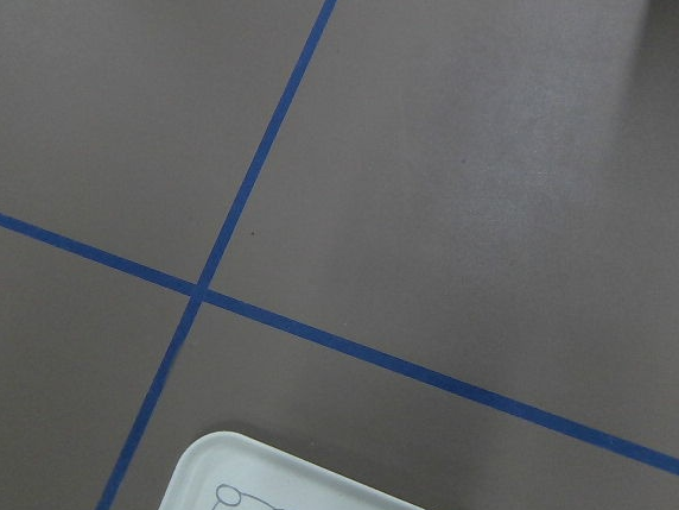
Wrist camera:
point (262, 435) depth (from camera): 389 mm.
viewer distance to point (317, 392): 392 mm.
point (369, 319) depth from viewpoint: 401 mm.
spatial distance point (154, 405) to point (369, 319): 169 mm.
